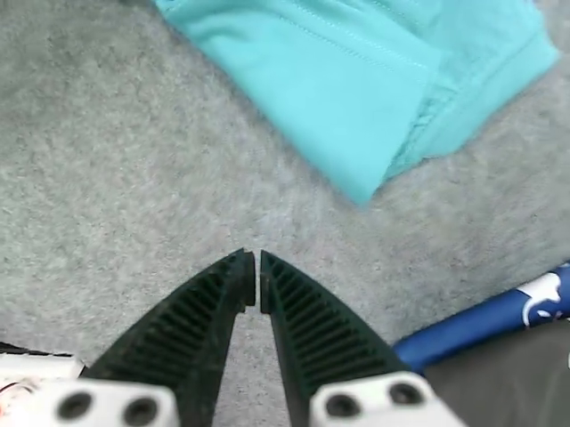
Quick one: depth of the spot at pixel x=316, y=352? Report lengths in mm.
91 mm
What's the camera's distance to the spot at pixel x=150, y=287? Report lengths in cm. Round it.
25 cm
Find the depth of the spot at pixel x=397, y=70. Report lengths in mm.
198 mm
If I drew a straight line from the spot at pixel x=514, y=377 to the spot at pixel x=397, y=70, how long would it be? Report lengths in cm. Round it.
17 cm
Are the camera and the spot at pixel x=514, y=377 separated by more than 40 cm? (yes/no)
no
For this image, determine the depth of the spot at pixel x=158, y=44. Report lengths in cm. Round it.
20 cm
